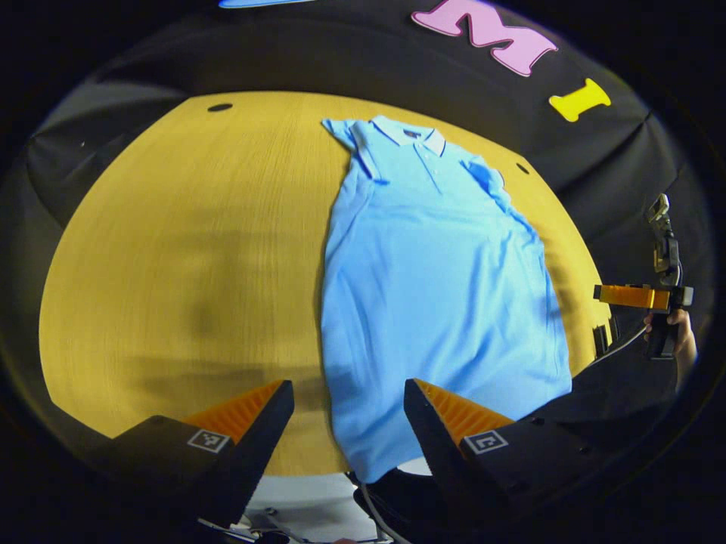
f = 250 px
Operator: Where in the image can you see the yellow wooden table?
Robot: (184, 249)
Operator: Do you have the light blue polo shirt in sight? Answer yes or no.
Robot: Yes.
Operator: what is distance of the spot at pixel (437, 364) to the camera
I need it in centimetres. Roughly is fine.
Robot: About 19 centimetres.
